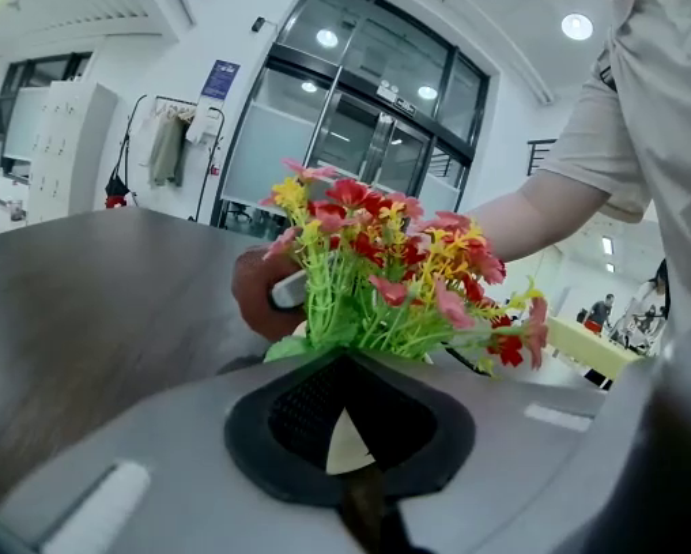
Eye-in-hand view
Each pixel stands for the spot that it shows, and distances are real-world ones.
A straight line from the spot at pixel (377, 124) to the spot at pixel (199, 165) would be 2.2 meters long.
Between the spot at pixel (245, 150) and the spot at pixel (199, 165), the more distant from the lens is the spot at pixel (245, 150).
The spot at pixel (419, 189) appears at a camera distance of 2.7 meters.
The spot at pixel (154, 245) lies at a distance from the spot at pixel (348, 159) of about 2.6 meters.
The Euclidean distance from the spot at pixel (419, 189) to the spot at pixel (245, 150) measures 2.4 meters.
